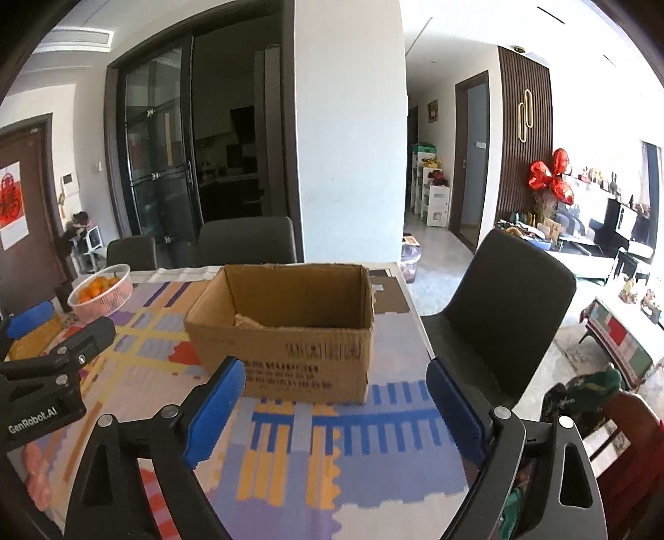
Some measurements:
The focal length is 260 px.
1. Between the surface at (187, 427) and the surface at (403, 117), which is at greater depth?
surface at (403, 117)
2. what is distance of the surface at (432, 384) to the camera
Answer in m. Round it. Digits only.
0.10
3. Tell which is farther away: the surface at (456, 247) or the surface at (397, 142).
surface at (456, 247)
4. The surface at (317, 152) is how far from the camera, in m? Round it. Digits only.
1.25
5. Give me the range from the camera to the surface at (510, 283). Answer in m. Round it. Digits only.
0.59
